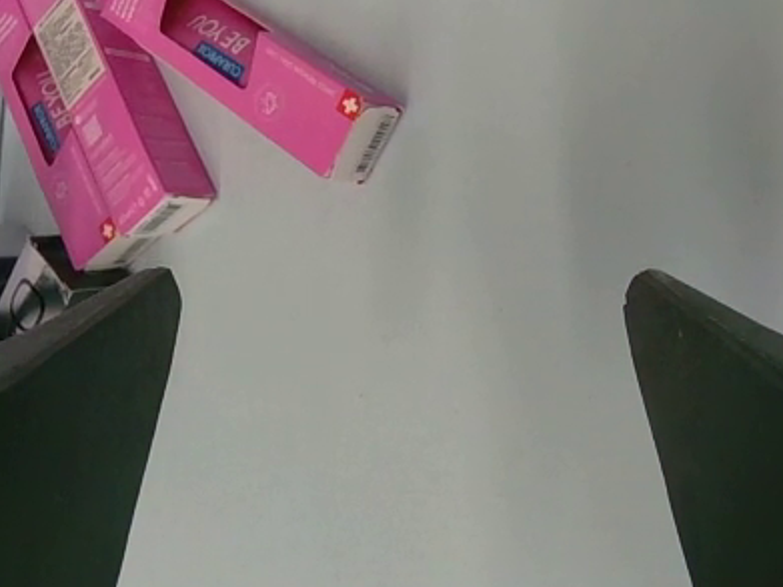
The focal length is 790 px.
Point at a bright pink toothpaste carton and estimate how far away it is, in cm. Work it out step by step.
Location: (273, 81)
Edges: (220, 100), (268, 25)
Apparent size = sqrt((268 - 220)^2 + (100 - 25)^2) = 89 px
True size: about 3.8 cm
Depth = focal length * true size / apparent size = 790 * 3.8 / 89 = 33.7 cm
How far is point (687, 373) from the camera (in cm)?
11.8
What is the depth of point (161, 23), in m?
0.359
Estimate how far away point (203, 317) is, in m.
0.383
